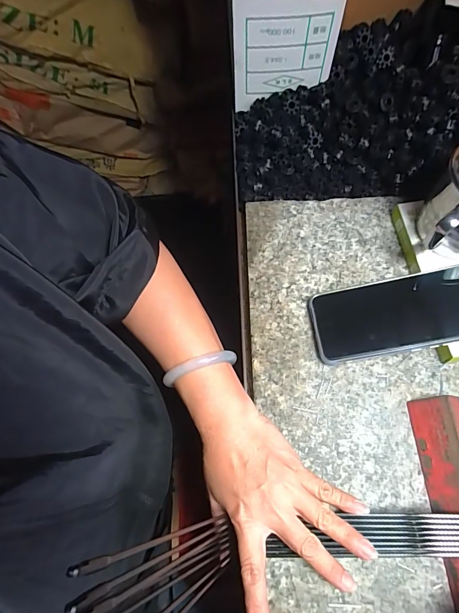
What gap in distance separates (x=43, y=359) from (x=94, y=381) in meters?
0.05

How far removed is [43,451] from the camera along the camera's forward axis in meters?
0.23

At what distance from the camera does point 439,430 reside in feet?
0.95

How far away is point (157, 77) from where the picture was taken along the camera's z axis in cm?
96.1

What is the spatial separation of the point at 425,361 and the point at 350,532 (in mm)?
176

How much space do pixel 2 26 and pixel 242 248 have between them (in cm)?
89.3

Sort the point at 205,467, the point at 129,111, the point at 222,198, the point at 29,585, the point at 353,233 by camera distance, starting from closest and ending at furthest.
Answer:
the point at 29,585 < the point at 205,467 < the point at 353,233 < the point at 129,111 < the point at 222,198

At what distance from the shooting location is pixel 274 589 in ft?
0.85

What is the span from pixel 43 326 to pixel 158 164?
1176 millimetres

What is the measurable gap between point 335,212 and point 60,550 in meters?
0.41

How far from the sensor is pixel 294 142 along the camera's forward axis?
0.45m

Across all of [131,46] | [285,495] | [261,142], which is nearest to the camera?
[285,495]

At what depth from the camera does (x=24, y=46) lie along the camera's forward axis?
3.012ft

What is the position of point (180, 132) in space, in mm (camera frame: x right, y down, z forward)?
(-142, -505, 1127)

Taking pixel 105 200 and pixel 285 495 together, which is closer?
pixel 285 495

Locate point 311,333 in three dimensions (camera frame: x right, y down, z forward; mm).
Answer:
(84, 30, 351)

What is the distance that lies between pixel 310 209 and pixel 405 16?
268mm

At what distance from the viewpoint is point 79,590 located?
0.766ft

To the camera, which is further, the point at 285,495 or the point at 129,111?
the point at 129,111

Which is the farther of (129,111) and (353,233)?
(129,111)

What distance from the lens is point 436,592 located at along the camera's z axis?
25.2 centimetres

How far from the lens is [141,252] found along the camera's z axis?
306 millimetres

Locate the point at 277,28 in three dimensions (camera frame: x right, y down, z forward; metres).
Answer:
(0.051, -0.282, 0.401)
